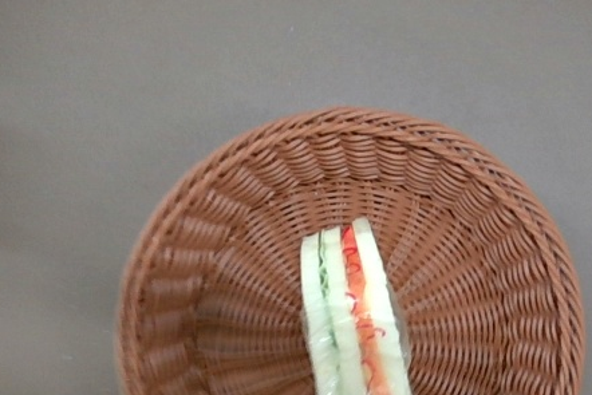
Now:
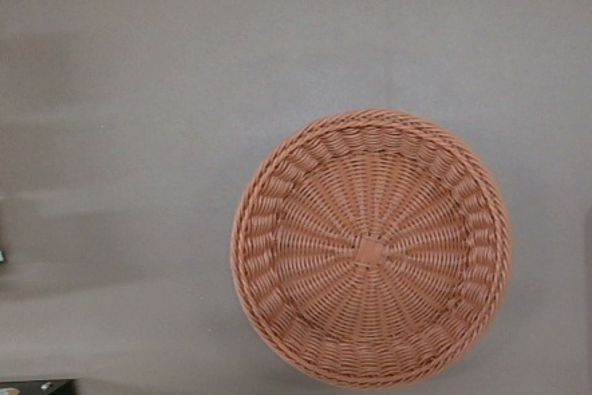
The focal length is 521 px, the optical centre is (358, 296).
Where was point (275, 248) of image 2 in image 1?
[210, 277]
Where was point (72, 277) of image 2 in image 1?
out of view
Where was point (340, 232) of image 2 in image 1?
hidden
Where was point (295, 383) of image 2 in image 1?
out of view
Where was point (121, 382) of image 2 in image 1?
out of view
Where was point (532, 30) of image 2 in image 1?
out of view
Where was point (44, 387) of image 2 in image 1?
out of view
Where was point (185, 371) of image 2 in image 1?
out of view
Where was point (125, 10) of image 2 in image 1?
out of view
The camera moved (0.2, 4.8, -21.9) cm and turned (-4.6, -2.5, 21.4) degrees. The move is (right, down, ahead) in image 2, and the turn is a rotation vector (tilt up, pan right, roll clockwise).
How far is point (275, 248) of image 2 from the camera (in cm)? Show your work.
Match in image 1: (210, 277)
Lens distortion: small
Corrected for the turn = (210, 277) rotated by (4.6, 2.5, -21.4) degrees = (229, 287)
Disparity in x = 229 − 275 = -46 px
Pixels from centre = 229 − 358 = -129 px
Depth = (focal length × move right − pixels from centre × move ahead) ÷ disparity = (521 × 0.2 − (-129) × (-21.9)) ÷ (-46) = (104.2 − 2825.1) ÷ (-46) = -2720.9 ÷ (-46) = 59.1 cm
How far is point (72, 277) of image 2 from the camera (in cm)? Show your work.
Match in image 1: out of view, so can't triangulate
Depth by eye ≈ 60.2 cm
